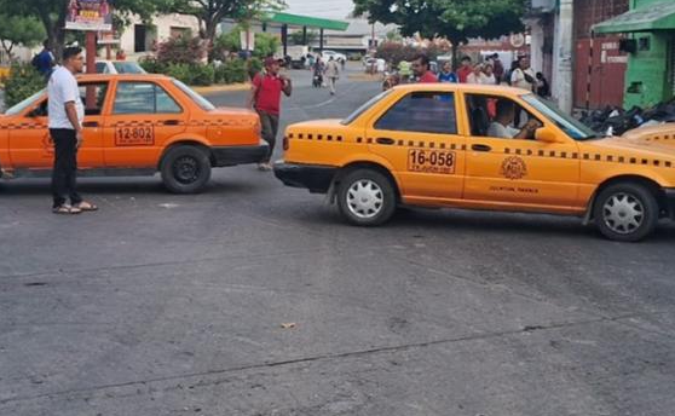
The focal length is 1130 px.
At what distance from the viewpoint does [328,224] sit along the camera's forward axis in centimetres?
1135

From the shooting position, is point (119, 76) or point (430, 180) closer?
point (430, 180)

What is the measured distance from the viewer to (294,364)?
628 cm

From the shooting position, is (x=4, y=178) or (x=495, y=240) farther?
(x=4, y=178)

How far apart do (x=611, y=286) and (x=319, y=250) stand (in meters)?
2.63

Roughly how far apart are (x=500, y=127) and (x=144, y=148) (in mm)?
4616

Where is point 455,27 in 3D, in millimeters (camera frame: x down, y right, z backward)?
(-6600, 4306, -40648)

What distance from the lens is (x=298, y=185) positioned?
11.5 meters

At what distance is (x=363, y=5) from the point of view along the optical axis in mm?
44393

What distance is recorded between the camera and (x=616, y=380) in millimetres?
5987

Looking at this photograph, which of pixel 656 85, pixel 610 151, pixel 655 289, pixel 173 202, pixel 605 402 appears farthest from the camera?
pixel 656 85

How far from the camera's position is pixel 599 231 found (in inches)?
419

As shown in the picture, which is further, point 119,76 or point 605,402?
point 119,76

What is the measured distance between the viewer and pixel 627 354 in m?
6.49

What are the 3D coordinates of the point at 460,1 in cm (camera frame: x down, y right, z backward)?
(-755, 450, -4071)

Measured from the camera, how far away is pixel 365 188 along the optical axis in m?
11.1

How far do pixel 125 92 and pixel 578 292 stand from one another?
7018 mm

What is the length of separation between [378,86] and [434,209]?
4334 cm

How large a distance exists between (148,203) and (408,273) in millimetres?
4842

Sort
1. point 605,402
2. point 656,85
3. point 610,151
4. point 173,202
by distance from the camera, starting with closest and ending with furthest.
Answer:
1. point 605,402
2. point 610,151
3. point 173,202
4. point 656,85

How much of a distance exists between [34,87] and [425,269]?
2024 cm

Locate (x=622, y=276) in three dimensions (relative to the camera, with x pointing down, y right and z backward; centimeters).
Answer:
(54, 225, -883)

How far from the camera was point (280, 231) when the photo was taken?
1090 cm
